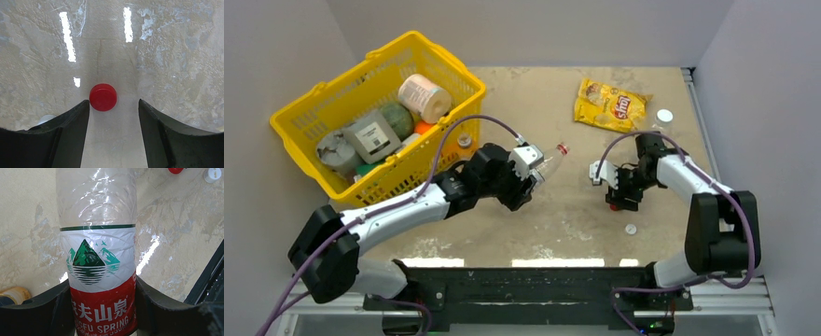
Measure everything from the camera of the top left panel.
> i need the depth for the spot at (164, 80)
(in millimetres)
163 mm.
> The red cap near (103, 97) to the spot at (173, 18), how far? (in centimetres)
11.0 cm.
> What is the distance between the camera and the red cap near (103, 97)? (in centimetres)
15.5 cm.
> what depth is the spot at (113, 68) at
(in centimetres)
15.4 cm.
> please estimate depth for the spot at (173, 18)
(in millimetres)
138 mm.
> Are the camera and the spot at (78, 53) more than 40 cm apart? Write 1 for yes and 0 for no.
0
